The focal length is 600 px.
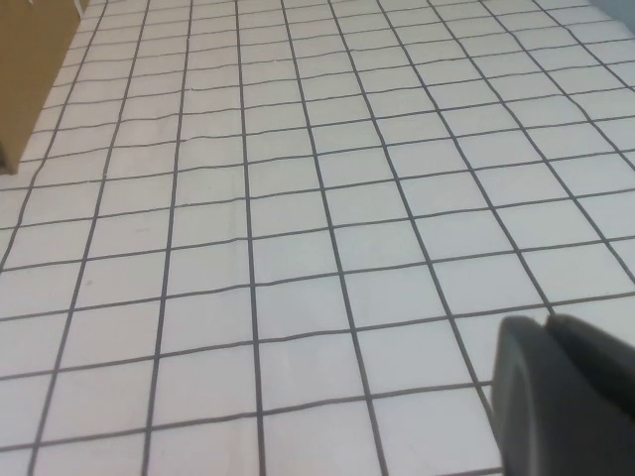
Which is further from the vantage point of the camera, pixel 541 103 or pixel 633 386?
pixel 541 103

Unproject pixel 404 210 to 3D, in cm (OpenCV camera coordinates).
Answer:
(5.6, -2.0, 35.6)

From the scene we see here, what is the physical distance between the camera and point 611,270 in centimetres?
30.6

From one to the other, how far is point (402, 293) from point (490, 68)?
0.845ft

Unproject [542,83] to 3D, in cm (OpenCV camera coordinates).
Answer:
(17.5, -12.1, 45.4)

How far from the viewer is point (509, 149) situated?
1.292ft

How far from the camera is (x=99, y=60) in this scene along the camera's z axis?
55.6cm

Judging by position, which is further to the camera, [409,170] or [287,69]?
[287,69]

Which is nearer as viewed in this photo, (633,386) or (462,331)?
(633,386)

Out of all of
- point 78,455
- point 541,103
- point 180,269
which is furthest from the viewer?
point 541,103

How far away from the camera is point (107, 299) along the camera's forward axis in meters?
0.321

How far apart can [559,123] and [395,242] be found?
164mm

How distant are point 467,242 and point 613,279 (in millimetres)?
73

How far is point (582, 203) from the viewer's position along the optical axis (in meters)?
0.348

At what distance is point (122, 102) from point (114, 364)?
0.894ft

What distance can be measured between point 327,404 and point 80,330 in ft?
0.443

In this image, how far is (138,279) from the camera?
331 millimetres

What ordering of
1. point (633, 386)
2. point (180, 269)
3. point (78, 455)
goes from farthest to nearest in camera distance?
point (180, 269) → point (78, 455) → point (633, 386)

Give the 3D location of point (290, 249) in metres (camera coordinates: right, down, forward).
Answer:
(-0.011, 0.003, 0.339)

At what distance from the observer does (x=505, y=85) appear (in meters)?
0.457

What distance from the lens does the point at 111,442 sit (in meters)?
0.257

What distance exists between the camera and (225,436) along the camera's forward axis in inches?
10.01

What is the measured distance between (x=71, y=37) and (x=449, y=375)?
0.511m
